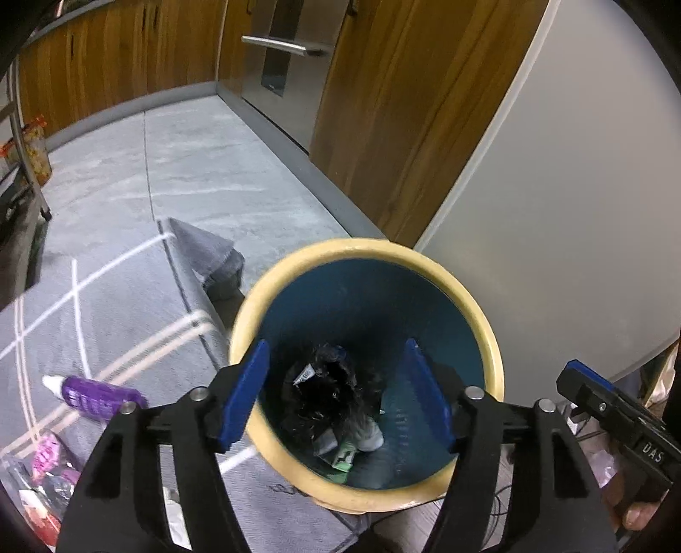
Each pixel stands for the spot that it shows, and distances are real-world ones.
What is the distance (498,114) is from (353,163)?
1.246 feet

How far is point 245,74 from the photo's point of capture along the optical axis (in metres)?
0.778

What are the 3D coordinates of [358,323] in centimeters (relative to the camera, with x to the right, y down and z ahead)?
(2.9, 6.3, 36.3)

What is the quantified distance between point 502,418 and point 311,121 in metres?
0.701

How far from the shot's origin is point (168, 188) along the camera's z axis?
622 mm

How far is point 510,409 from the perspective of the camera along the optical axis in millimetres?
64

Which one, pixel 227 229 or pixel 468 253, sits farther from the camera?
pixel 227 229

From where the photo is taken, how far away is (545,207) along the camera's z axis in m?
0.186

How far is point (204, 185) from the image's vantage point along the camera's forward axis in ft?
2.160

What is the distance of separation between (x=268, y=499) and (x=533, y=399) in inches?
13.26

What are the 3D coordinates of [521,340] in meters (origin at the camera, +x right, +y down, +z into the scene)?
(0.222, 0.074, 0.254)

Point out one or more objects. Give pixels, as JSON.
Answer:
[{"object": "grey rug", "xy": [106, 306]}]

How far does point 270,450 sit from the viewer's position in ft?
0.468

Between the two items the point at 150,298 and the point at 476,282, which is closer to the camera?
the point at 150,298

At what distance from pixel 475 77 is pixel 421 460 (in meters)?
0.491

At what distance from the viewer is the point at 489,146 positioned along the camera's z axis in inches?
8.21

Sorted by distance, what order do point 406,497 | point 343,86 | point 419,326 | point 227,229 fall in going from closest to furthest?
point 406,497
point 419,326
point 343,86
point 227,229

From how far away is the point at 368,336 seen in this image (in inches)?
15.01
